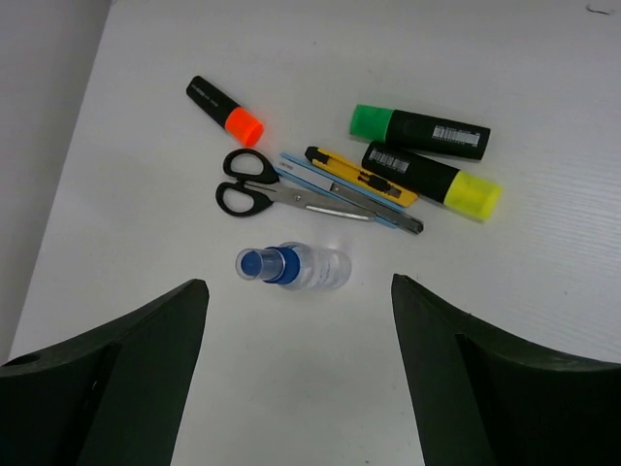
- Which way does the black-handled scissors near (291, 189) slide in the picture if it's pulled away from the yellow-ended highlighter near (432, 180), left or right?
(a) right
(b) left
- (b)
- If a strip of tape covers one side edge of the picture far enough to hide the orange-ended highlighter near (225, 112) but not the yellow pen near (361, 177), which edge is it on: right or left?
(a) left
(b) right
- (a)
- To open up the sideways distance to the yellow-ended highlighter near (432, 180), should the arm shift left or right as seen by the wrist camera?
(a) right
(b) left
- (b)
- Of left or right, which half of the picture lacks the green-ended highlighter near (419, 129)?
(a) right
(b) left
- (b)
